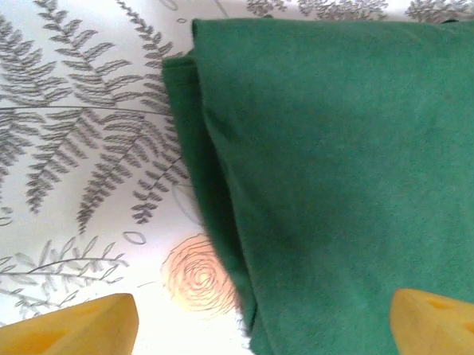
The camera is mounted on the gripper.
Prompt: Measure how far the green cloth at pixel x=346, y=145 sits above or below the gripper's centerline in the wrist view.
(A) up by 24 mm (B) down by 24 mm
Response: A

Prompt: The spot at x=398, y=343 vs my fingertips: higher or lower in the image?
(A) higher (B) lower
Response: B

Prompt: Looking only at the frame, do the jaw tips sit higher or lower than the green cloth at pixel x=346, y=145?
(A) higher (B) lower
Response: B

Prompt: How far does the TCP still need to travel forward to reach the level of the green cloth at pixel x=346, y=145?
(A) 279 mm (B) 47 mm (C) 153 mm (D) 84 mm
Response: D

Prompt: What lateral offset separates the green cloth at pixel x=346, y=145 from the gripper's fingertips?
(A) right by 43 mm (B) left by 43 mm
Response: A

